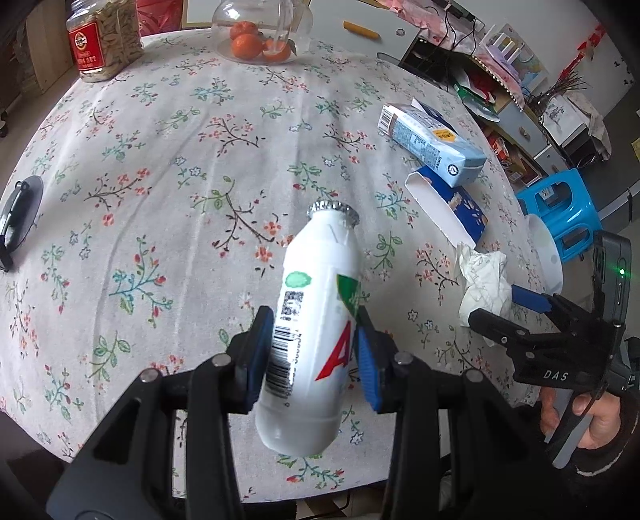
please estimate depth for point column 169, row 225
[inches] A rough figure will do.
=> Depth: 6 inches.
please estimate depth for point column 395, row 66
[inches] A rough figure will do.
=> Depth: 14 inches.
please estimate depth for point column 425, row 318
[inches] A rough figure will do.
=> Depth: 7 inches.
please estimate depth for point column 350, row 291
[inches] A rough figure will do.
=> Depth: 4 inches.
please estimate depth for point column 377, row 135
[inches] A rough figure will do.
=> Depth: 10 inches.
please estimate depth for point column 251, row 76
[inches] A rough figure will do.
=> Depth: 9 inches.
